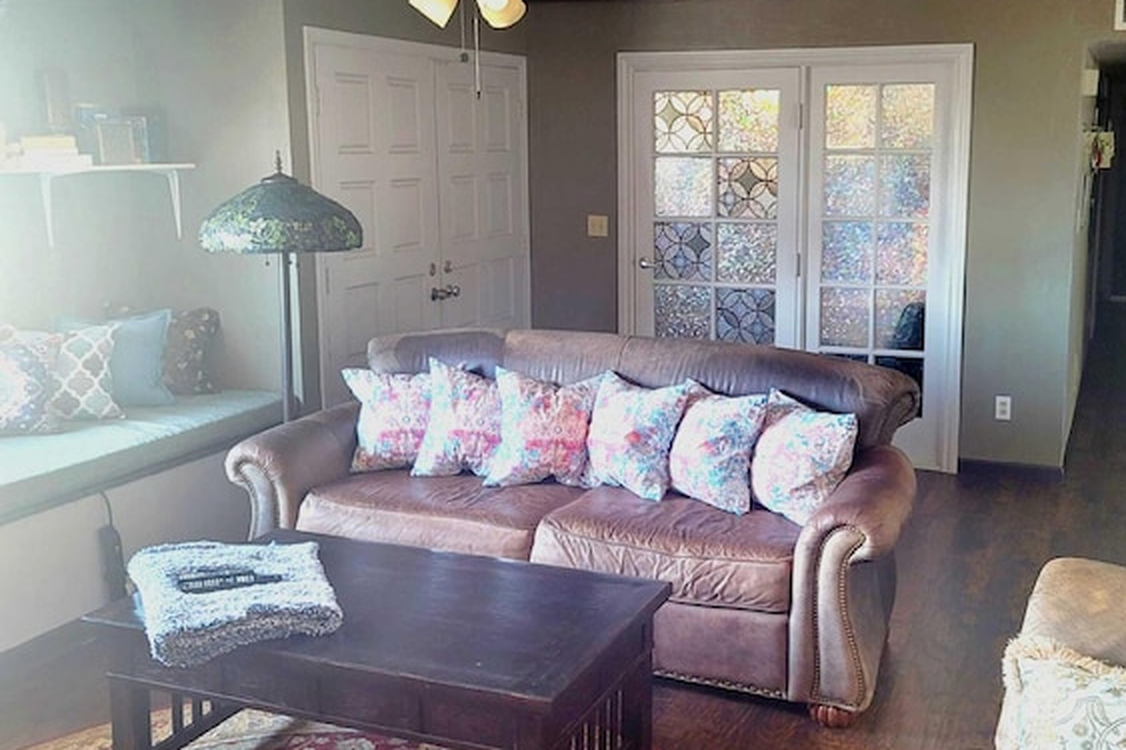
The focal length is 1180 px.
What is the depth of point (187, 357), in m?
4.789
